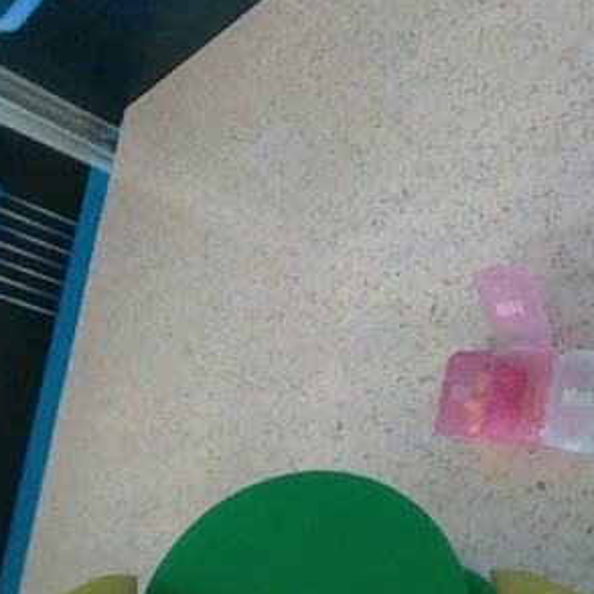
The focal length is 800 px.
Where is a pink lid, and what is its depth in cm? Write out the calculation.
Location: (507, 290)
Edges: (500, 268), (527, 349)
Span in pixels = √((527 − 500)² + (349 − 268)²) = 85 px
Physical span ≈ 3.7 cm
Depth = focal length × physical span ÷ span in pixels = 800 × 3.7 ÷ 85 = 34.8 cm
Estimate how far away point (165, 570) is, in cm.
8.8
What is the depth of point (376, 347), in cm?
44.5
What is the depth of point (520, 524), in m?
0.34
